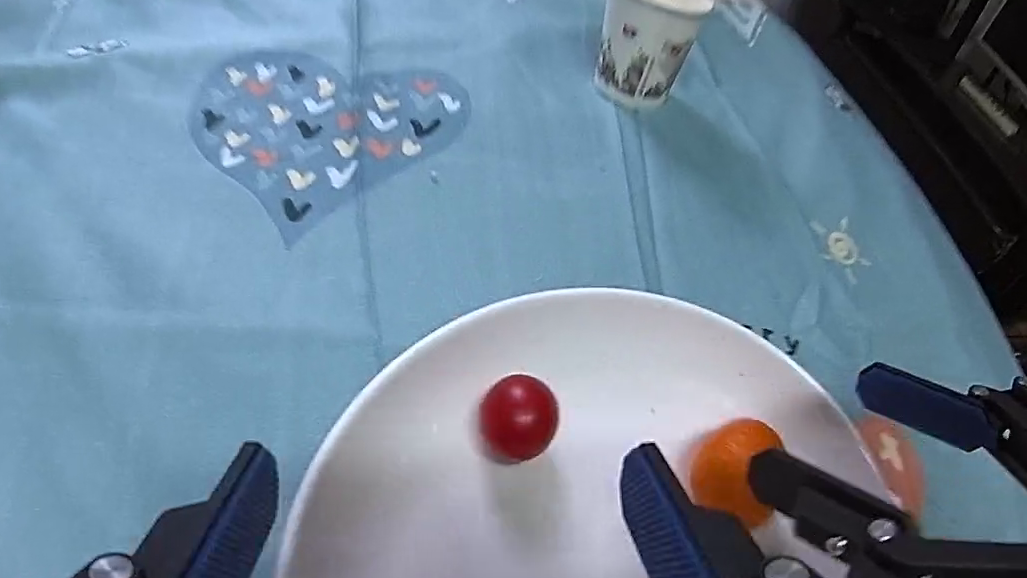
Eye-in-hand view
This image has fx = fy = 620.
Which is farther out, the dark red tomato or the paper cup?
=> The paper cup
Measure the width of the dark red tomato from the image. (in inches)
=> 1.1 in
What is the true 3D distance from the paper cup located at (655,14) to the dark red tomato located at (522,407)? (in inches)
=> 10.3 in
